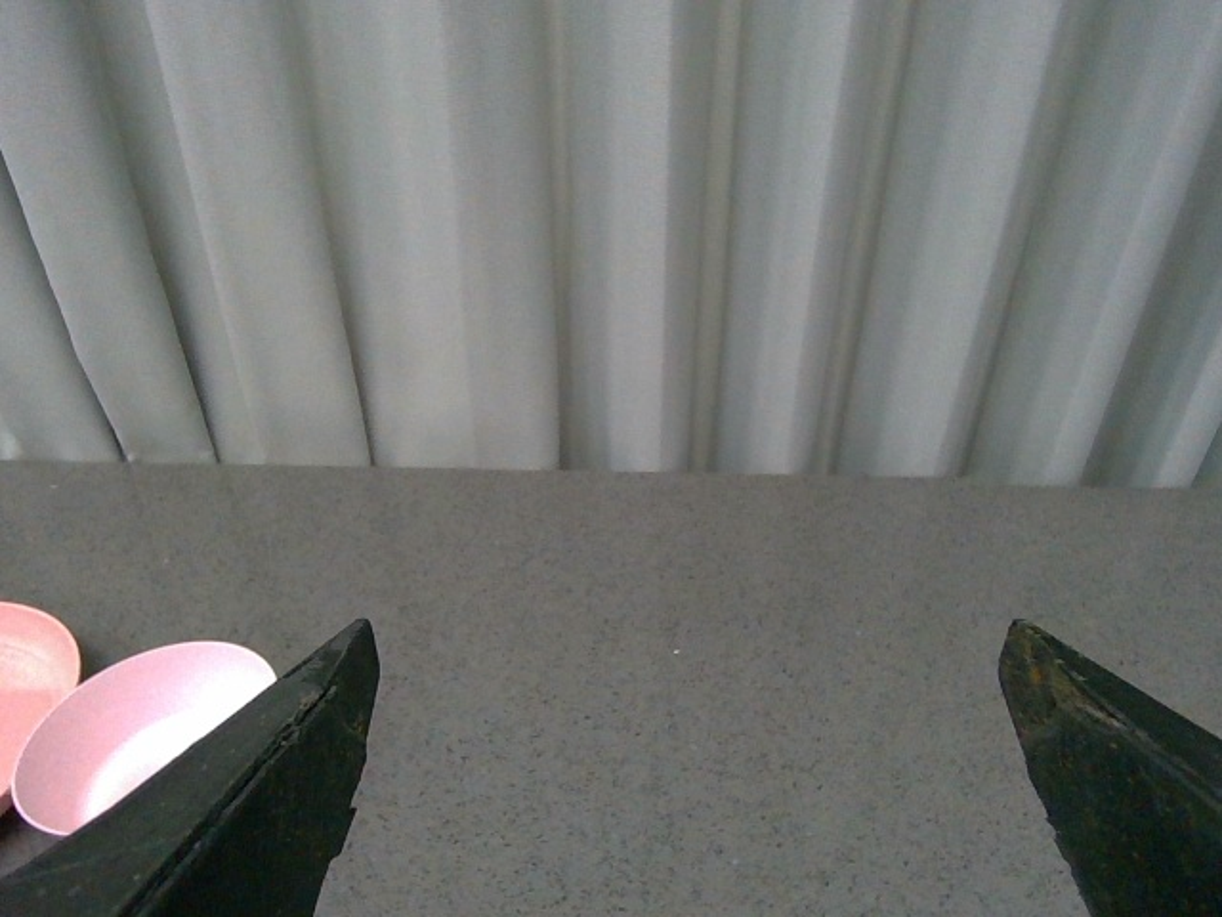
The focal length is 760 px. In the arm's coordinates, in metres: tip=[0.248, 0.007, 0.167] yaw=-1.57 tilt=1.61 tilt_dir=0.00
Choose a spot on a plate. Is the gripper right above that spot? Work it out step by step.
Plate: at (142, 711)
Going straight down, the gripper lands: below the image
Gap right in the image: about -0.279 m
Gap up in the image: about 0.235 m
Image right, in the arm's axes = (cos(yaw), sin(yaw)) = (cos(-1.57), sin(-1.57)) = (0.001, -1.000)
Image up, in the arm's axes = (-sin(yaw), cos(yaw)) = (1.000, 0.001)
Move = gap right * image right + gap up * image up = -0.279 * (0.001, -1.000) + 0.235 * (1.000, 0.001) = (0.235, 0.279) m
Target = tip + move = (0.248, 0.007) + (0.235, 0.279) = (0.483, 0.286) m
Length of the move = sqrt(0.235^2 + 0.279^2) = 0.365 m
Lined up (within 0.02 m)? 0.365 >= 0.02, so no
